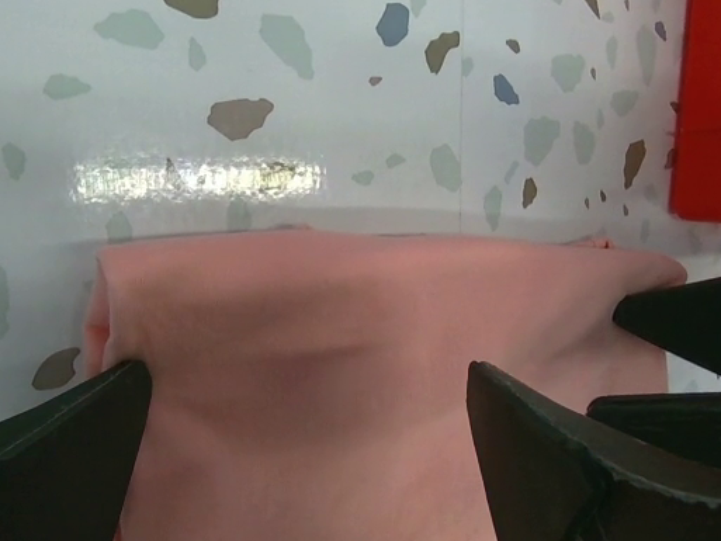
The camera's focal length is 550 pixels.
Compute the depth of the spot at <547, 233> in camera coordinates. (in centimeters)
24.2 centimeters
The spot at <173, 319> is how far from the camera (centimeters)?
13.9 centimeters
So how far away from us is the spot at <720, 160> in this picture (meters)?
0.260 meters
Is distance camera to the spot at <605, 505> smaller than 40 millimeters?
no
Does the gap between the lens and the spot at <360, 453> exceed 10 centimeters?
yes
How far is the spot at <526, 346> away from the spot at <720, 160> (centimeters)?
13.7 centimeters
